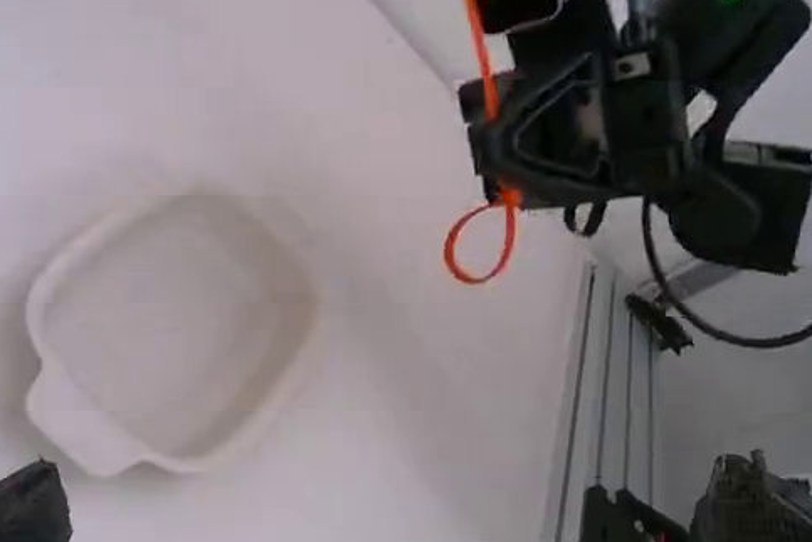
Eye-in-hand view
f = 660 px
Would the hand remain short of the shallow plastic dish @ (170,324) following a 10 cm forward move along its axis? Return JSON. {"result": true}
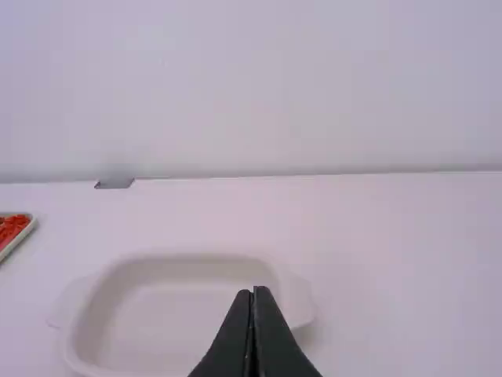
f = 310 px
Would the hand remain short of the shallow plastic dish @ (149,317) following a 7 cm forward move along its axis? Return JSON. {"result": true}
